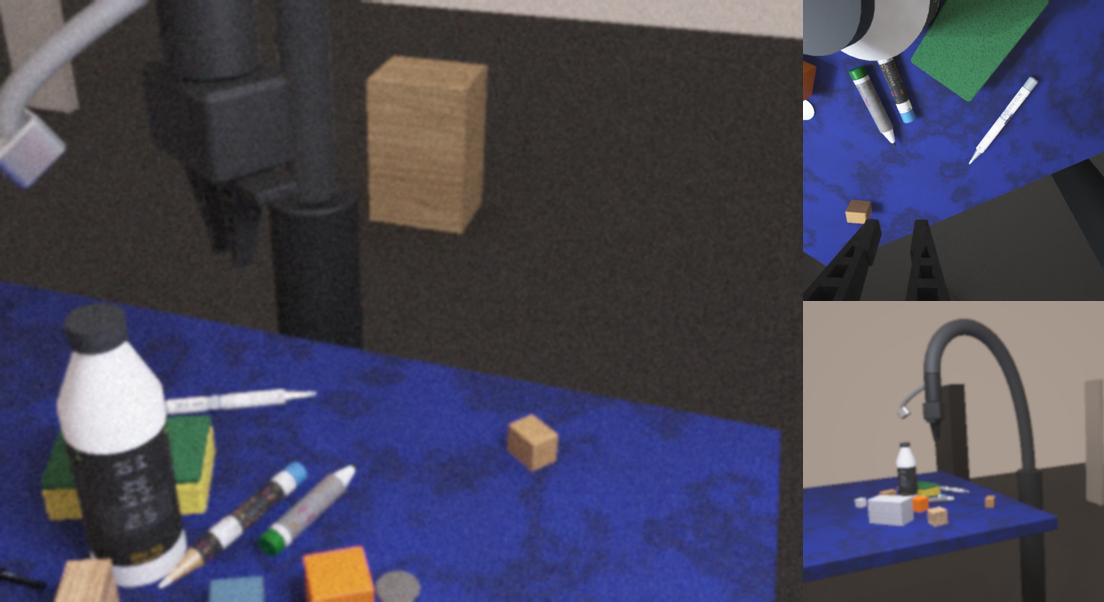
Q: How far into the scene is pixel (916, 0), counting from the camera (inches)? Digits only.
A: 3.8
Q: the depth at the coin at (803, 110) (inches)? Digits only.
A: 9.9
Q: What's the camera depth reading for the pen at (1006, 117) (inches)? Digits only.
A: 9.8
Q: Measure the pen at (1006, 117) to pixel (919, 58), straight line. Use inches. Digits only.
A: 4.1
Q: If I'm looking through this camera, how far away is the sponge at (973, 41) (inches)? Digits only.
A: 7.5
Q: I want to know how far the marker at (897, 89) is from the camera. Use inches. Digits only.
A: 9.0
